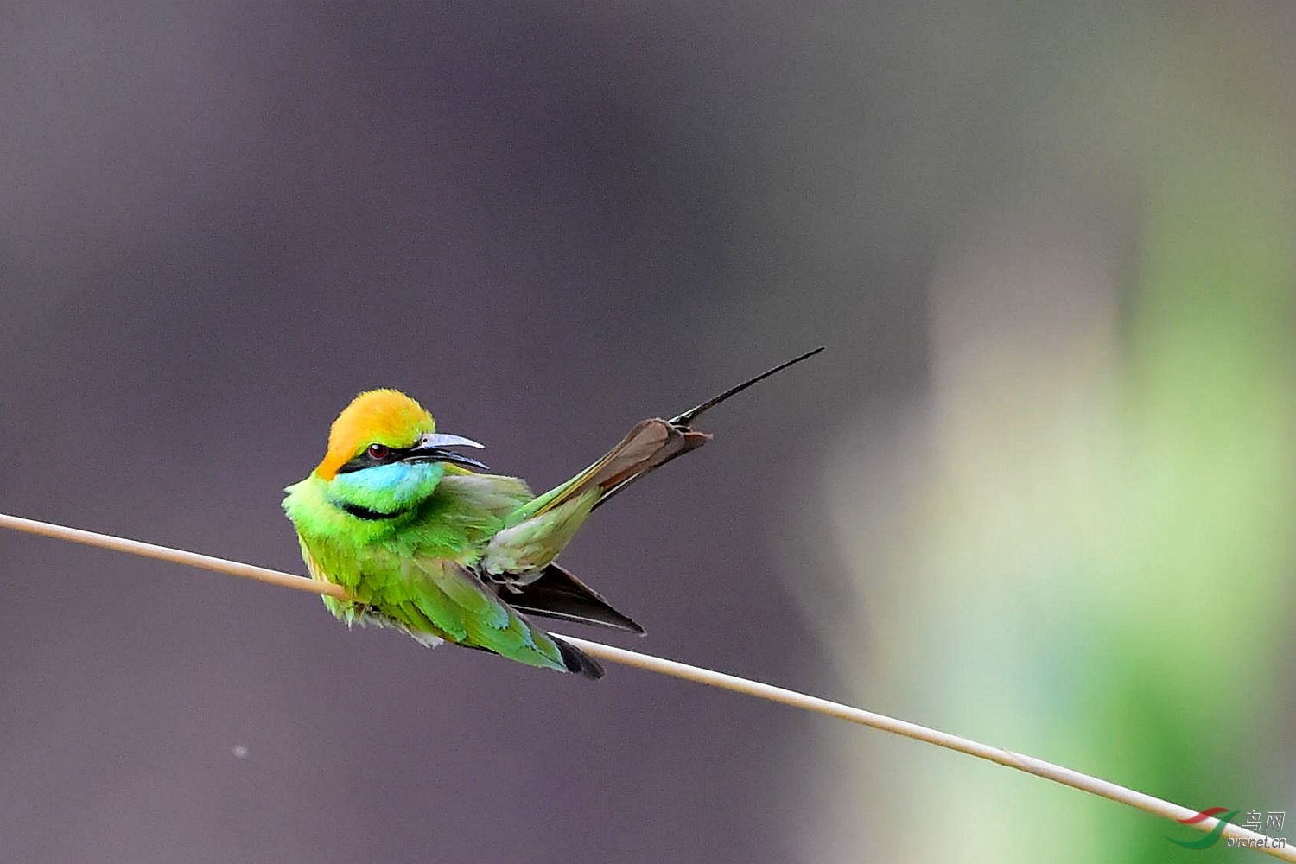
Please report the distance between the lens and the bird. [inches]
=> around 20.4 inches
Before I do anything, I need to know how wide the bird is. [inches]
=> around 2.4 inches
